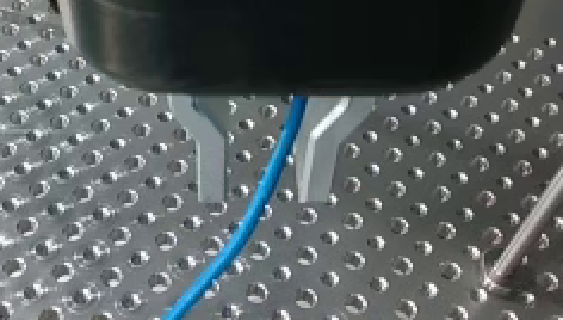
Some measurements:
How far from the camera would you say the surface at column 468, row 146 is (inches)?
approx. 14.2 inches
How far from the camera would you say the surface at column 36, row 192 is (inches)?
approx. 12.4 inches
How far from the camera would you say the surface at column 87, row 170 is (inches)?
approx. 12.8 inches
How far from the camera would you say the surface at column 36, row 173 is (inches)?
approx. 12.7 inches
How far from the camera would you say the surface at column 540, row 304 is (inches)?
approx. 12.2 inches
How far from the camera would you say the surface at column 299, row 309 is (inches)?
approx. 11.7 inches
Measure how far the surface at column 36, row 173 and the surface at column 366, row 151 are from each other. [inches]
approx. 6.1 inches
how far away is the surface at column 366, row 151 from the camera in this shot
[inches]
approx. 13.9 inches
